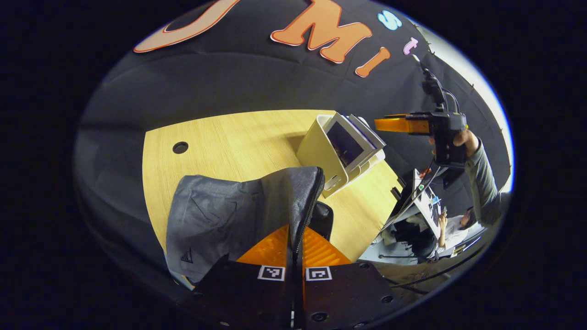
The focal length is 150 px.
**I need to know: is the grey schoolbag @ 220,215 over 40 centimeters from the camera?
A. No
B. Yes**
A

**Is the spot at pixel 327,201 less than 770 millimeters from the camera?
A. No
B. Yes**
B

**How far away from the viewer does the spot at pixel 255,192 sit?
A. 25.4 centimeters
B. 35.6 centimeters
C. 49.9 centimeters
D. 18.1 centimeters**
B

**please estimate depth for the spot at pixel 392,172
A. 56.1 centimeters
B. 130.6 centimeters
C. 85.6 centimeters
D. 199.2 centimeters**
C

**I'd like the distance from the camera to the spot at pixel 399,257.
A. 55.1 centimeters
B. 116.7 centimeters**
B

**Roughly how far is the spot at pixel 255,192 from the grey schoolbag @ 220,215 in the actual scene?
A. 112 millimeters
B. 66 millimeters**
A

